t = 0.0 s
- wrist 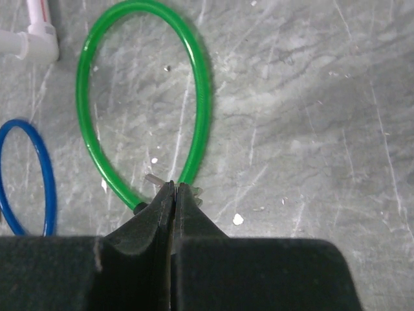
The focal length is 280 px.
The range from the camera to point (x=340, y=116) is 21 cm.
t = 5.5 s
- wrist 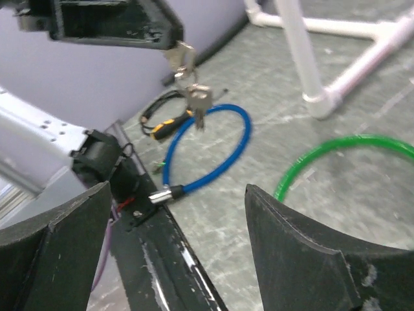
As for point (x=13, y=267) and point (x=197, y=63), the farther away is point (x=197, y=63).
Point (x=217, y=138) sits 56 cm from the camera.
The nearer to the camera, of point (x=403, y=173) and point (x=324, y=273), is point (x=324, y=273).
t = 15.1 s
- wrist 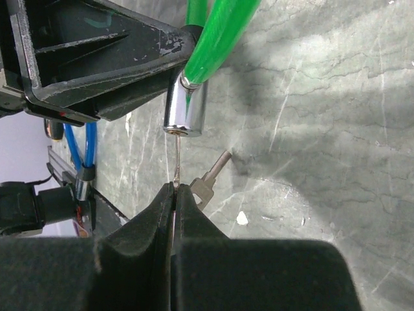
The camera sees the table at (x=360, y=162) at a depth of 12 cm.
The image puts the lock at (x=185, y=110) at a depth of 14 cm.
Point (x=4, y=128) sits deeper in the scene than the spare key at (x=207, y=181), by 49 cm.
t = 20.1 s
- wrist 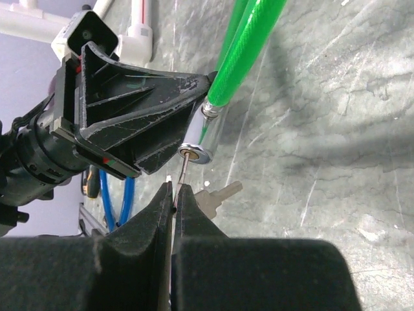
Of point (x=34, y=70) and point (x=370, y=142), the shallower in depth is point (x=370, y=142).
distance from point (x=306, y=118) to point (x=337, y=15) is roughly 6 cm
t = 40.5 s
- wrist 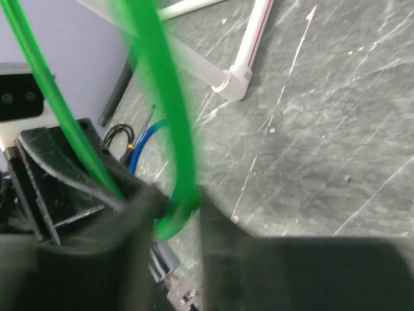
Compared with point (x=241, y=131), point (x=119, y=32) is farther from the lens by 33 cm.
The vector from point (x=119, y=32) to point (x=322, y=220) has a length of 69 cm.
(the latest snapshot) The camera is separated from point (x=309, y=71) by 36 cm.
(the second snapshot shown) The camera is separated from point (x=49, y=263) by 8 cm.
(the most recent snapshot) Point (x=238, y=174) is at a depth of 39 cm.
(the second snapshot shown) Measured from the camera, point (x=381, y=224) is 34 cm away.
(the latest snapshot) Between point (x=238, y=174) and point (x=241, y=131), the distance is 6 cm.
